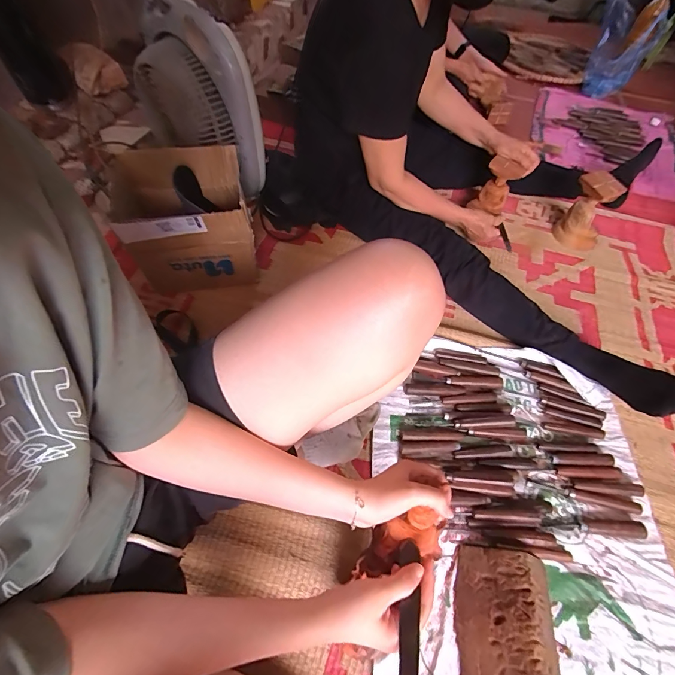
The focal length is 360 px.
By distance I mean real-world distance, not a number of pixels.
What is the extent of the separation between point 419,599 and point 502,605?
22.9cm

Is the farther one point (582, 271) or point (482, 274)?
point (582, 271)

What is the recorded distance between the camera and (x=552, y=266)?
3.092 feet

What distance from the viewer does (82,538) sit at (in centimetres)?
28.6

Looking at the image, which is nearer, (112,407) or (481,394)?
(112,407)

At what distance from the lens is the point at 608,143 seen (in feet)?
4.230

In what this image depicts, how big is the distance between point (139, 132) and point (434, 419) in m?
0.997

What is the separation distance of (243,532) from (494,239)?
857 millimetres

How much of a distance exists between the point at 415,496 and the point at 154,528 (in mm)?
257

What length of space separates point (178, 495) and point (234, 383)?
5.58 inches

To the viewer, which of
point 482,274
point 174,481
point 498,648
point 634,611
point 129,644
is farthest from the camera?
point 482,274

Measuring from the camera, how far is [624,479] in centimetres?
63.1

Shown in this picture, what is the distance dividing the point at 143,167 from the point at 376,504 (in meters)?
0.764

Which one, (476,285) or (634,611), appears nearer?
(634,611)

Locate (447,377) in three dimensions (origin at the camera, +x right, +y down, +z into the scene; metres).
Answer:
(0.224, 0.081, 0.727)

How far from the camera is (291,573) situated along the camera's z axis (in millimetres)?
531

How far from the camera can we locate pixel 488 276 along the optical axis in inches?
31.26

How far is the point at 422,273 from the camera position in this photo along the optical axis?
32.5 centimetres

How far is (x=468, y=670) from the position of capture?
0.481 metres

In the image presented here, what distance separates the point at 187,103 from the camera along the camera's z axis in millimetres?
753

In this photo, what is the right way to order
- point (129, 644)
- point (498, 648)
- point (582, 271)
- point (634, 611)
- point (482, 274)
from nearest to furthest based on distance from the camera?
point (129, 644) → point (498, 648) → point (634, 611) → point (482, 274) → point (582, 271)

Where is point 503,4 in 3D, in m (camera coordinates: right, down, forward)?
(0.881, -1.767, 1.905)

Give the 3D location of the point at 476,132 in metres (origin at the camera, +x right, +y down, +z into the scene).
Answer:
(0.344, -0.510, 0.893)
